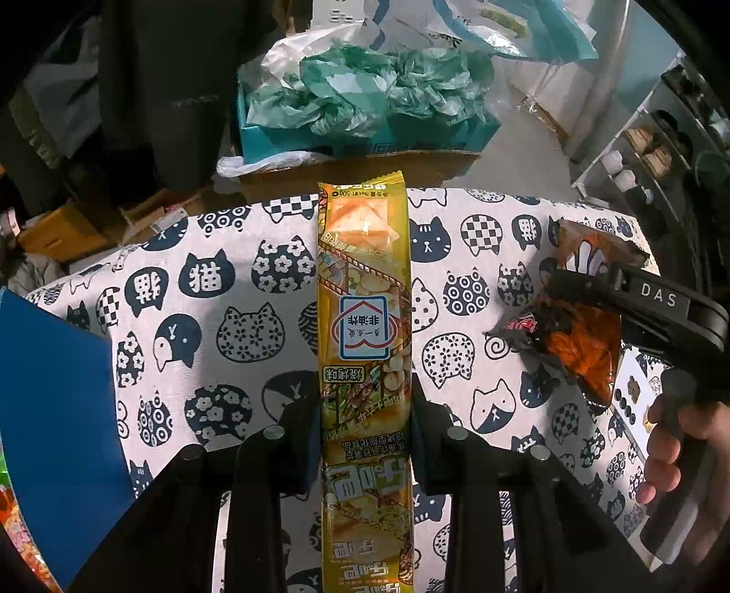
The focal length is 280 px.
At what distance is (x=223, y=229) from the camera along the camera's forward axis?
0.170 metres

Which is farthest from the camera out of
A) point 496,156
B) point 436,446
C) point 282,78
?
point 496,156

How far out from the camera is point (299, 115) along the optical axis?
21.6 cm

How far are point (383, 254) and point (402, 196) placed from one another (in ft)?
0.105

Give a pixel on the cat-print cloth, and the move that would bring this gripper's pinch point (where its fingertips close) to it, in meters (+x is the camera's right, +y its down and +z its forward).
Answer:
[227, 283], offset (-0.086, -0.050, 0.034)

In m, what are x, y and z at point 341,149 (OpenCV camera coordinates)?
(-0.024, -0.180, 0.281)

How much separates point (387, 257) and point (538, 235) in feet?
0.630

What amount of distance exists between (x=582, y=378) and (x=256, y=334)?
0.216 m

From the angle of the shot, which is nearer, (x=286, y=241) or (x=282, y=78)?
(x=286, y=241)

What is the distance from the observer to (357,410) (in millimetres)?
94

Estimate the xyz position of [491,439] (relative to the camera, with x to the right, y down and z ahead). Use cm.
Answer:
(9.3, 9.6, 17.2)

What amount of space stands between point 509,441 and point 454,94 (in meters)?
0.338

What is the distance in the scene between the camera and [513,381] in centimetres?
18.9

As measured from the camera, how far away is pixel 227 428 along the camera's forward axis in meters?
0.137

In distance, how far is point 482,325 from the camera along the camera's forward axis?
0.642ft

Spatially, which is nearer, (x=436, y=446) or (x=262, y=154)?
(x=436, y=446)

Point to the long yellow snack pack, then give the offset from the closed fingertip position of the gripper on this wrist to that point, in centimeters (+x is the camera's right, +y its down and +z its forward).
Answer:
(365, 329), offset (0.1, -2.7, -3.1)

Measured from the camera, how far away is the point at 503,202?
0.210m

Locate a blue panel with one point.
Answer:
(54, 410)

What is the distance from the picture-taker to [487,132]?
0.319m
